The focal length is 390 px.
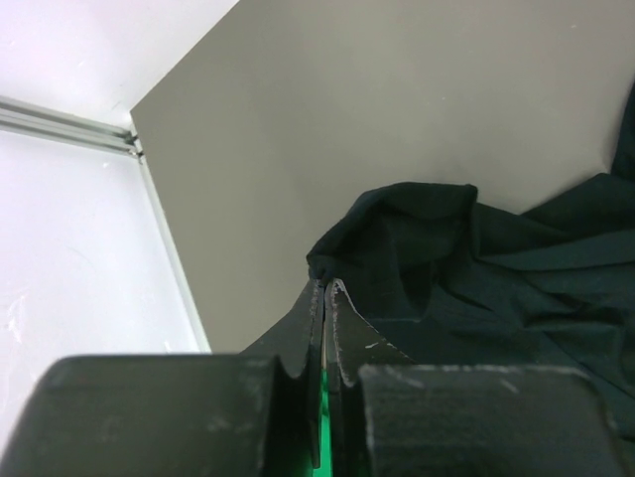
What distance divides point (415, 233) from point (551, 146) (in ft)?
0.442

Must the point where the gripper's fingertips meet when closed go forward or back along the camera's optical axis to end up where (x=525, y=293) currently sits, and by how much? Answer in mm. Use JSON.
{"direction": "forward", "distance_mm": 162}

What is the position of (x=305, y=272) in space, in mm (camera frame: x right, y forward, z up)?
(-20, 436, -38)

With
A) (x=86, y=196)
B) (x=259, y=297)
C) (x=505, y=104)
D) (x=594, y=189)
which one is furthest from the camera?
(x=86, y=196)

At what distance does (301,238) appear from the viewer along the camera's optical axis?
436mm

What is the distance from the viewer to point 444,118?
361mm

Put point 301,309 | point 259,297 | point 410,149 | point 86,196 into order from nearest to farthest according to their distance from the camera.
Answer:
1. point 301,309
2. point 410,149
3. point 259,297
4. point 86,196

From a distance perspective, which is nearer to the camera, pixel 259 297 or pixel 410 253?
pixel 410 253

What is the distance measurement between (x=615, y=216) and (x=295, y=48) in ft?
1.169

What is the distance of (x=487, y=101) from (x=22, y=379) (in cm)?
51.9

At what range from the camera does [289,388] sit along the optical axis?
0.043 m

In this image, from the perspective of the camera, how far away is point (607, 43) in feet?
0.988

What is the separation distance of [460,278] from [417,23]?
0.248 meters

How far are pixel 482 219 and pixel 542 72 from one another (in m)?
0.132

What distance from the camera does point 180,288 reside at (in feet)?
1.794

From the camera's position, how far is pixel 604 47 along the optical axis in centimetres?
30.2

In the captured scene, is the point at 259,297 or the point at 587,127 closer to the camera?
the point at 587,127

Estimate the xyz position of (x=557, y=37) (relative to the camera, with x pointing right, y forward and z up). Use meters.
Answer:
(0.195, 0.318, 0.167)

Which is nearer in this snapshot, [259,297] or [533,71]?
[533,71]

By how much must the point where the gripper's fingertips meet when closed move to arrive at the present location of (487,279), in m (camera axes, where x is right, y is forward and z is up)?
(0.137, 0.173, -0.015)

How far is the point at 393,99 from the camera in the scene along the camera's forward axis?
15.14 inches

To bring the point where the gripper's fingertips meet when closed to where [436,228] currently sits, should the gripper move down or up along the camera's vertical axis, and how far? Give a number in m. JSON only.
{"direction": "up", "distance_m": 0.028}

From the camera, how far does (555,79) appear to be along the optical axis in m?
0.318

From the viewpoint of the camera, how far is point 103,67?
49.1 centimetres

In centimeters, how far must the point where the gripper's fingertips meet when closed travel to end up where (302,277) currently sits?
29.0

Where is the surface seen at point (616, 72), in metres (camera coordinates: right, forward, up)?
(0.229, 0.298, 0.130)

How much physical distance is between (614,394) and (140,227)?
590mm
